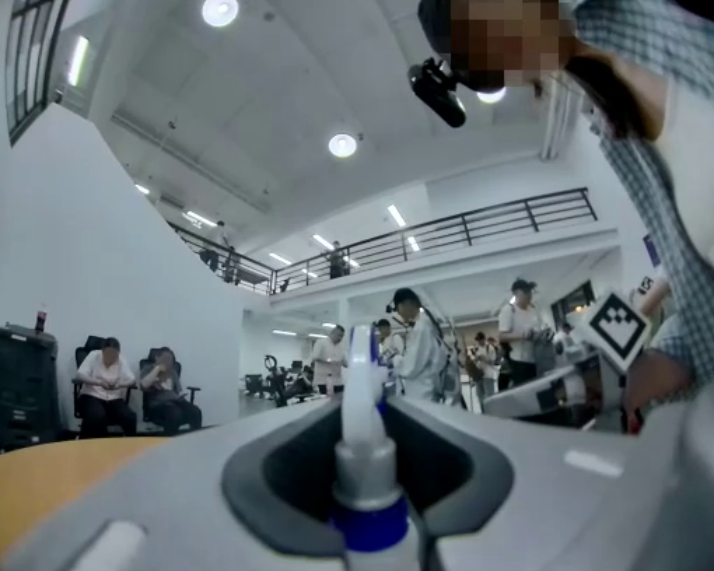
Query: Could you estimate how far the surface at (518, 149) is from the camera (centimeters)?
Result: Somewhere near 295.4 cm.
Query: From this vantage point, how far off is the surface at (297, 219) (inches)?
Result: Somewhere near 183.6 in.
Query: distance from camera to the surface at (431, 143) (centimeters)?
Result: Roughly 361.0 cm from the viewpoint.
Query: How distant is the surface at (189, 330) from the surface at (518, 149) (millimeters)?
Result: ~5756 mm
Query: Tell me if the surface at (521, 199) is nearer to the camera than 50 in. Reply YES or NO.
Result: NO
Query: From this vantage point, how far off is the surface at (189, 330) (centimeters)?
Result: 195.0 cm from the camera.
